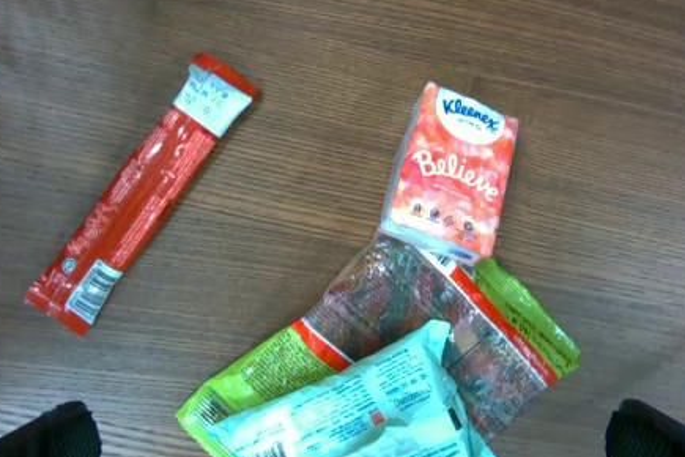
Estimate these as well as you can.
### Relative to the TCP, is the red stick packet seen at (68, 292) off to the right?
no

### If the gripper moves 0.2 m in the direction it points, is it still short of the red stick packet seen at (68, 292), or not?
no

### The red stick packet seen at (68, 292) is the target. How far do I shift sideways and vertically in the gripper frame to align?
left: 0.142 m / down: 0.057 m

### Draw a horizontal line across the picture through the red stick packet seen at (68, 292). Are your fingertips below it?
yes

